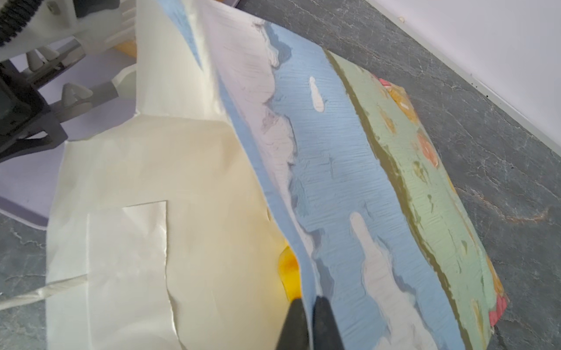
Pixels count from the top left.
What's the depth to the surface at (23,184) in inches? Number only. 11.7
What's the depth to the surface at (29,106) in inches? Number only. 7.6
What's the depth to the surface at (554,110) in inches? Number only. 15.9
What's the depth to the surface at (469,84) in inches? Number only. 16.6
What's the depth to the surface at (1,190) in inches? Number only. 11.6
